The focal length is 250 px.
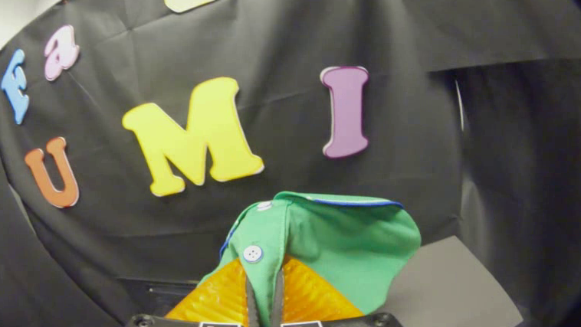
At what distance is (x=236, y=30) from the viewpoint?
0.549 m

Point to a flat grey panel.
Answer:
[453, 308]

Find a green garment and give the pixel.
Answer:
[341, 243]

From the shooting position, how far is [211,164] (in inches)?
25.67

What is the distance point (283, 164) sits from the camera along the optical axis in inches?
26.56

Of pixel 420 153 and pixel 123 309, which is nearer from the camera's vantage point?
pixel 420 153

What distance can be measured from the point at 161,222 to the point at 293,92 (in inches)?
24.11

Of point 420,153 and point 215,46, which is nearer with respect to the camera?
point 215,46

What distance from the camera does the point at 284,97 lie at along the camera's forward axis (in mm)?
616

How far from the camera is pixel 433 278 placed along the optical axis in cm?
32.8

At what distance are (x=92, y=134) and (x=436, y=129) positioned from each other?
1039 millimetres

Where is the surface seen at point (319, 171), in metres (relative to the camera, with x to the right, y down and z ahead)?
(0.081, 0.025, 0.691)

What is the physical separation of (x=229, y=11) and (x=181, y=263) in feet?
3.107

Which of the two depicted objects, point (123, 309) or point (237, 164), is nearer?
point (237, 164)

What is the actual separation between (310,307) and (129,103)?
2.382 feet

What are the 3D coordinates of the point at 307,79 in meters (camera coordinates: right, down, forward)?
(0.048, -0.249, 0.606)

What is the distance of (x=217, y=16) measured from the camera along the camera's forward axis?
1.744 ft

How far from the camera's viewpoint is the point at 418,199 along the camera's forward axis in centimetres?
67.7

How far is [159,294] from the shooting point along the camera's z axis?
428mm
